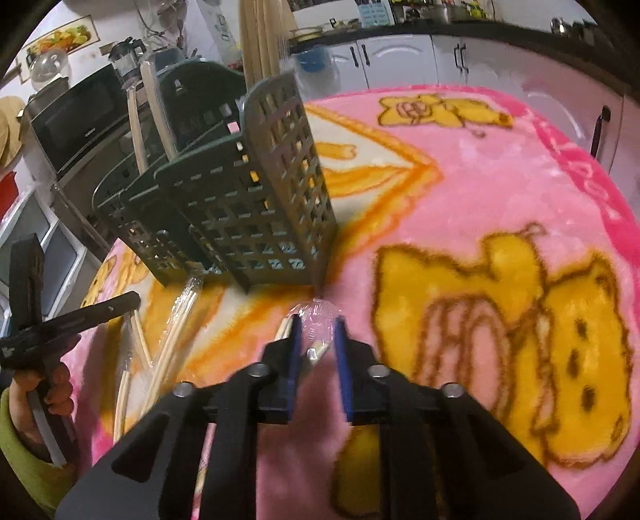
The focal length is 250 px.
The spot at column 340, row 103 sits 15.9 inches from the camera.
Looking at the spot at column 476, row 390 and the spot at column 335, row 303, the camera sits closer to the spot at column 476, row 390.
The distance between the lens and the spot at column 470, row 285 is 5.0 inches.
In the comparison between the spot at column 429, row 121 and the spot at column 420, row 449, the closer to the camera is the spot at column 420, row 449.
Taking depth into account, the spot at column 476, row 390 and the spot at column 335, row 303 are 3.9 inches apart.
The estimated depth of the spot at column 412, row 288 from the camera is 5.5 inches.
